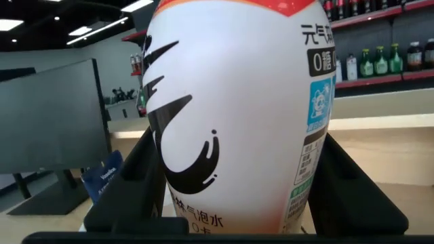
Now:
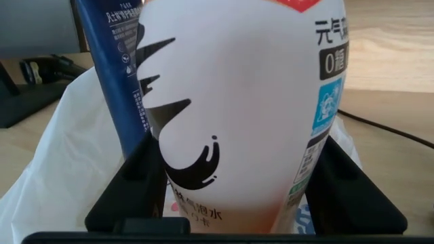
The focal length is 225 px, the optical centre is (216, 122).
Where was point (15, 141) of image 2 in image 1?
[67, 224]
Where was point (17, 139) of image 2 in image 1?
[69, 223]
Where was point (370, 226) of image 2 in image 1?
on the gripper
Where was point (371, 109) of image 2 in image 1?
hidden
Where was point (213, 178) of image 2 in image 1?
moved
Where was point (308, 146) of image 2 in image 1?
on the gripper
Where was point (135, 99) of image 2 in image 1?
hidden
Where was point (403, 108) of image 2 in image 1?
hidden
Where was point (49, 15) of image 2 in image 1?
[93, 145]
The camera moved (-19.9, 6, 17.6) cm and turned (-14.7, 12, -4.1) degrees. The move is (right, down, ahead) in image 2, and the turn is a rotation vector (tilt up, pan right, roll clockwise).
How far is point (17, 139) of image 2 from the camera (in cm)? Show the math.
Match in image 1: (69, 223)
Lens distortion: small
Without the rotation = (69, 223) rotated by (14.7, -12, 4.1) degrees = (0, 158)
Shift in y = 158 - 139 = 19 px
Pixels from centre = 158 - 122 = 36 px
Depth = (focal length * move down - pixels from centre * move ahead) / shift = (225 * 6 - 36 * 17.6) / 19 = (1350 - 633.6) / 19 = 716.4 / 19 = 37.7 cm
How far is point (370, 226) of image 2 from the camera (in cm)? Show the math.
Match in image 1: it moves with the camera, so can't triangulate
Estimated depth ≈ 6.3 cm
